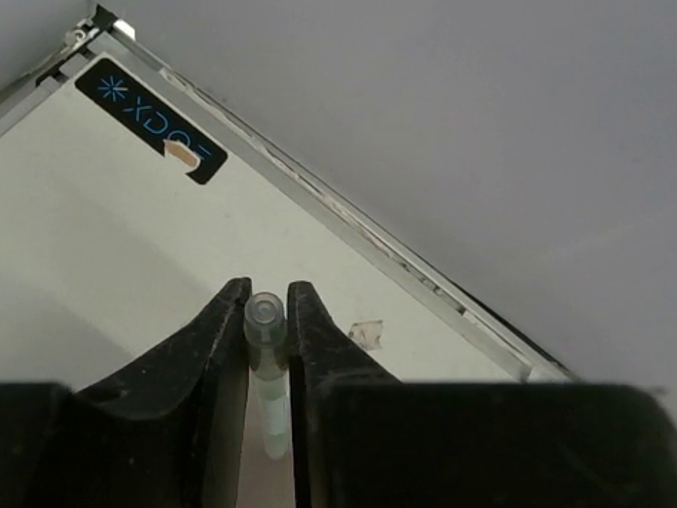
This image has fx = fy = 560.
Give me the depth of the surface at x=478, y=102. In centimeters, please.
33.2 centimeters
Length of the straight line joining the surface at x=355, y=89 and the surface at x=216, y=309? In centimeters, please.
27.6 centimeters
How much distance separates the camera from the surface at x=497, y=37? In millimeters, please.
294 millimeters
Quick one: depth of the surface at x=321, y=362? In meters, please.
0.090 meters
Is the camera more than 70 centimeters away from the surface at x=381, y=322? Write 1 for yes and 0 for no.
0
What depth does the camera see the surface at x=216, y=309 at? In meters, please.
0.116 meters
